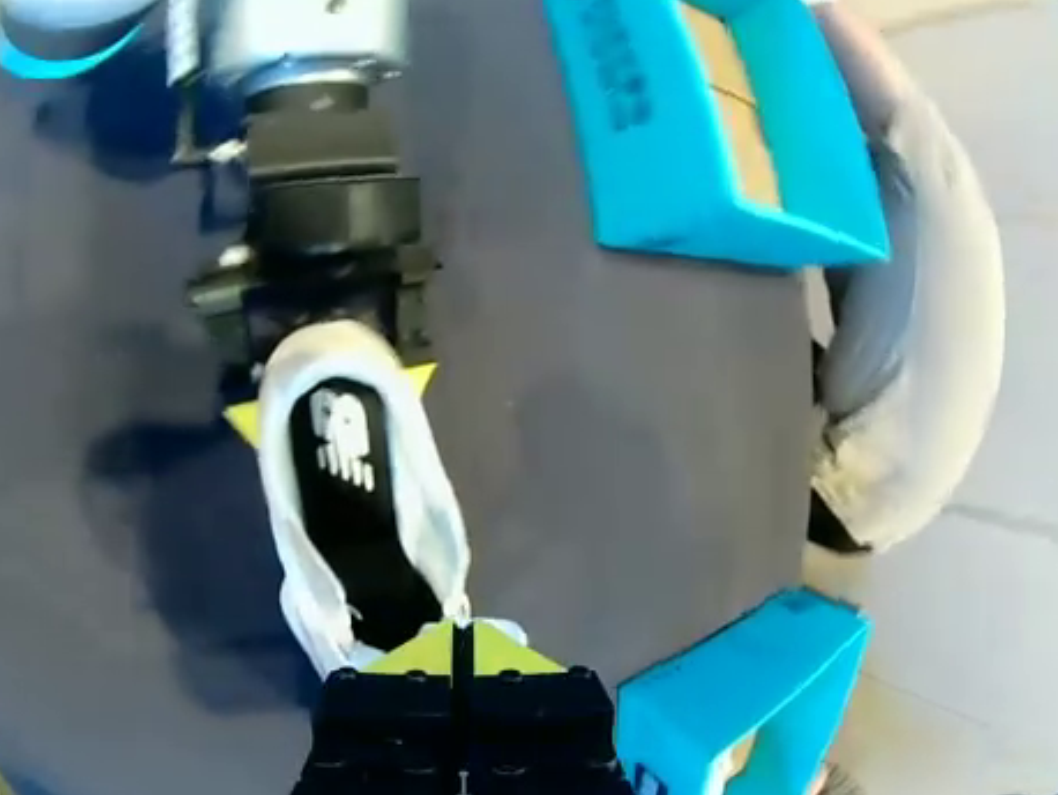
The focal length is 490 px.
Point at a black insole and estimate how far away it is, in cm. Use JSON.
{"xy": [336, 424], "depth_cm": 26.6}
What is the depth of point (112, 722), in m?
0.261
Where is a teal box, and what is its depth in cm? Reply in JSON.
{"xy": [675, 192], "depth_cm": 26.9}
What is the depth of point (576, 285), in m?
0.356
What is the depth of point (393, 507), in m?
0.274
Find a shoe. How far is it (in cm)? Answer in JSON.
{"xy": [363, 500], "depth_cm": 27.5}
